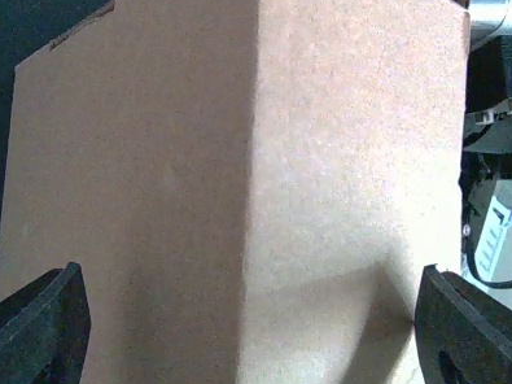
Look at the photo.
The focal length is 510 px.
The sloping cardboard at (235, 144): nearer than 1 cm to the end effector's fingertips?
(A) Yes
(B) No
(B)
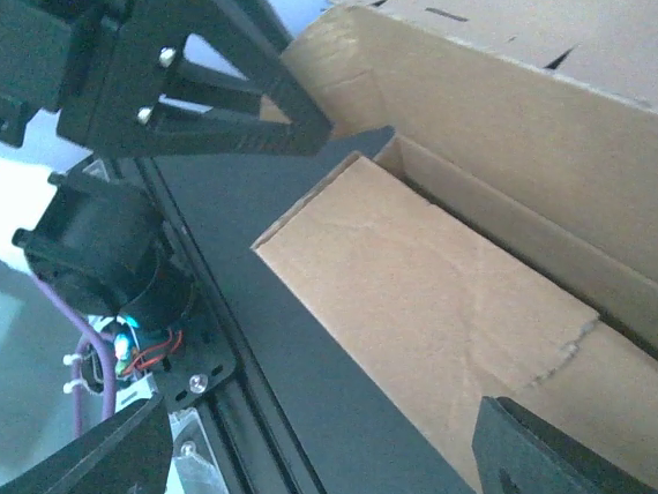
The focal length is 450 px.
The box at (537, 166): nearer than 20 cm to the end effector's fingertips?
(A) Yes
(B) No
(A)
